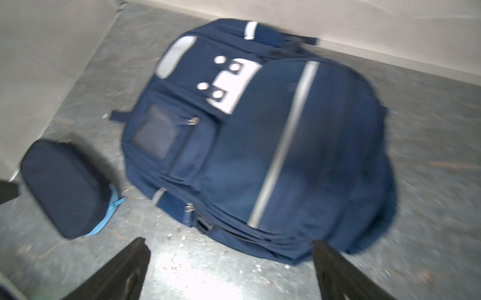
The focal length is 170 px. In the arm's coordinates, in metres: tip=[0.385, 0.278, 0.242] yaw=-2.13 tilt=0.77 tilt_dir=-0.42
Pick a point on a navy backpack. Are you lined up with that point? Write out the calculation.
Navy backpack: at (260, 143)
Spot straight below the gripper: (247, 223)
Offset right in the image ≈ 0.021 m
Offset up in the image ≈ 0.099 m
Image right, in the arm's axes = (cos(yaw), sin(yaw)) = (cos(-2.13), sin(-2.13)) = (-0.531, -0.848)
Image up, in the arm's axes = (-sin(yaw), cos(yaw)) = (0.848, -0.531)
Move = offset right × image right + offset up × image up = 0.021 × (-0.531, -0.848) + 0.099 × (0.848, -0.531) = (0.073, -0.070) m
Target = tip + move = (0.385, 0.278) + (0.073, -0.070) = (0.458, 0.208) m
Length of the move = √(0.073² + (-0.070)²) = 0.101 m
Lined up (within 0.02 m)? 0.101 ≥ 0.02, so no
